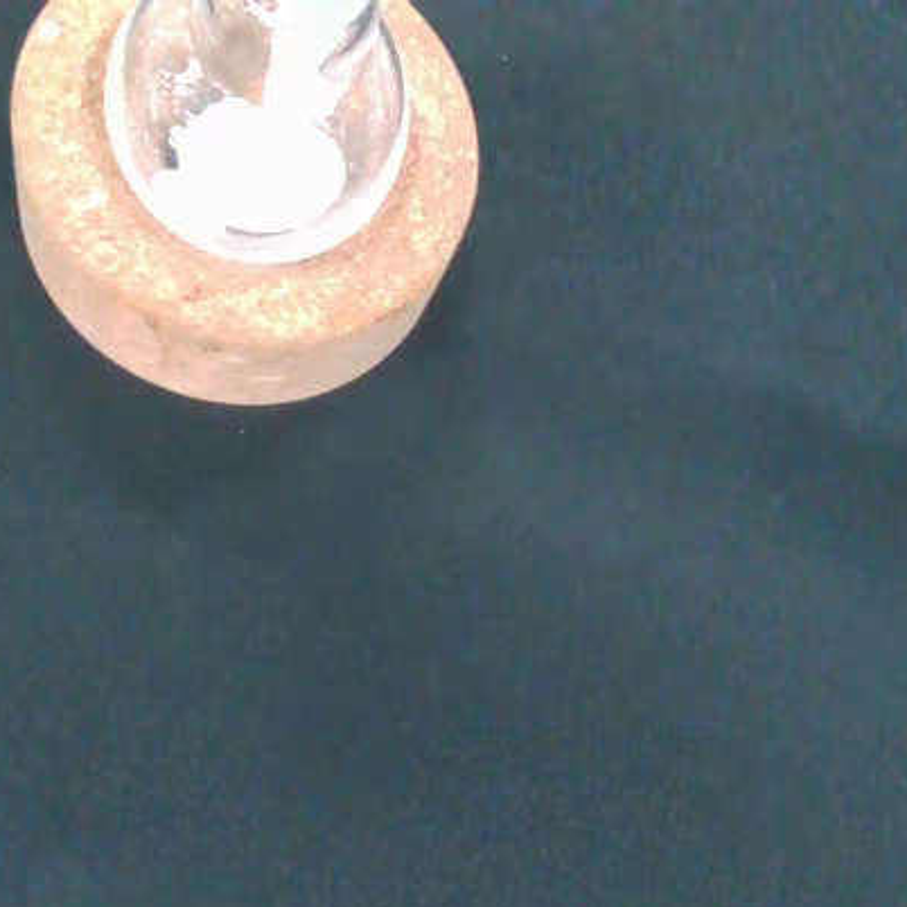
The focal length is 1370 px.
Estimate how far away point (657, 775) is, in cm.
25.0
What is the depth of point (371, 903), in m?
0.23
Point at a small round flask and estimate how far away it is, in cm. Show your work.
Pixel: (258, 118)
Edge pixels: (109, 131), (407, 131)
Span in the image = 407 - 109 = 298 px
Actual span: about 4.9 cm
Distance = focal length * actual span / span in the image = 1370 * 4.9 / 298 = 22.5 cm
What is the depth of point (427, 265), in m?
0.23
